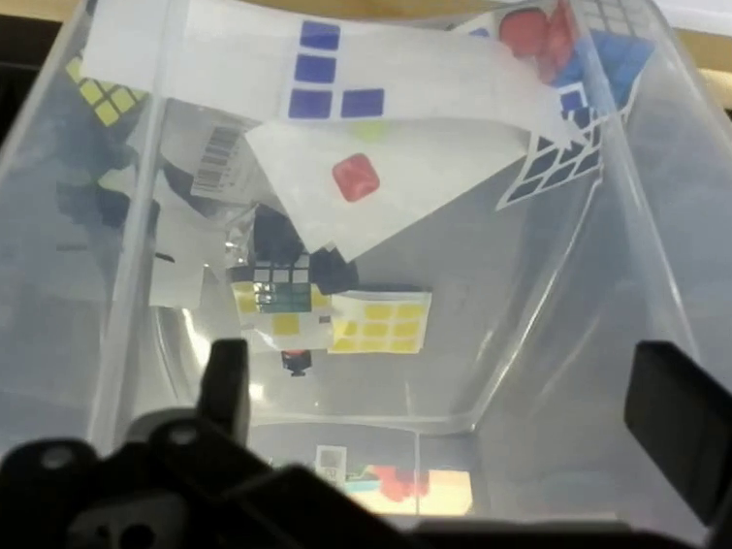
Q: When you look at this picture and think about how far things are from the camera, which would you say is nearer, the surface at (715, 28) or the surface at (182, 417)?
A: The surface at (182, 417).
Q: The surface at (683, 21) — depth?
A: Roughly 0.40m.
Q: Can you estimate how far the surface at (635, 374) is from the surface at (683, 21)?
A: Roughly 0.30m.
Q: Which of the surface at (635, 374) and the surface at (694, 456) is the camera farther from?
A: The surface at (635, 374).
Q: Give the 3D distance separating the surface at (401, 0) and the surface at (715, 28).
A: Roughly 0.17m.
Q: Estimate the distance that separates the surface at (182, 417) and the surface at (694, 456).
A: Roughly 0.10m.
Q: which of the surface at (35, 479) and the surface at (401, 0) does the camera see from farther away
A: The surface at (401, 0).
